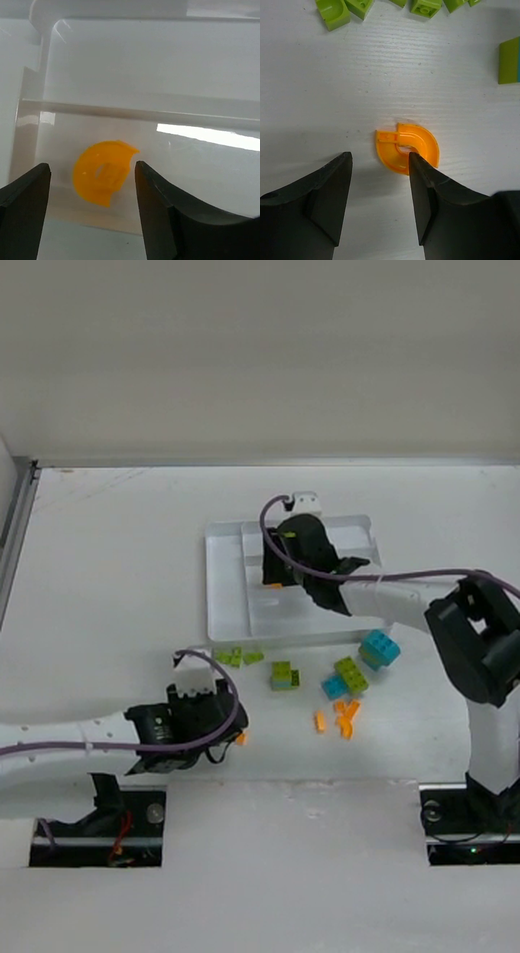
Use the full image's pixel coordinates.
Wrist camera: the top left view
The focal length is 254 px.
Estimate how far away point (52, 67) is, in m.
0.211
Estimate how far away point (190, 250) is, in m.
0.059
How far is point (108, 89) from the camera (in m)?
0.200
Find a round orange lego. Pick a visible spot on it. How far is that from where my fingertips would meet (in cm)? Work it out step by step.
Where the fingertips would meet: at (92, 167), depth ≈ 14.9 cm
Round orange lego: at (103, 171), depth ≈ 18.8 cm
Forward = object depth − fingertip depth = 18.8 − 14.9 = 3.9 cm
Right of the fingertips ≈ 0.7 cm
Down from the fingertips ≈ 0.8 cm
Total distance = √(forward² + right² + down²) = √(3.9² + 0.7² + 0.8²) = 4.0 cm
